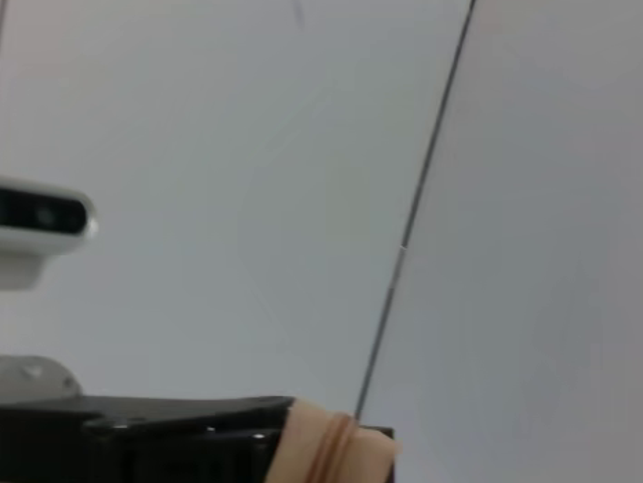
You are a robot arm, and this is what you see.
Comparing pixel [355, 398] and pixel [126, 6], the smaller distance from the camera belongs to pixel [126, 6].
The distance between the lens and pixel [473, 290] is 30 inches.
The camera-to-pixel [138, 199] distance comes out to 30 inches.
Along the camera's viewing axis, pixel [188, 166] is 30 inches out.
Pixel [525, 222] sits 28 inches from the camera.
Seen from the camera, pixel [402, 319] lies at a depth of 34 inches.
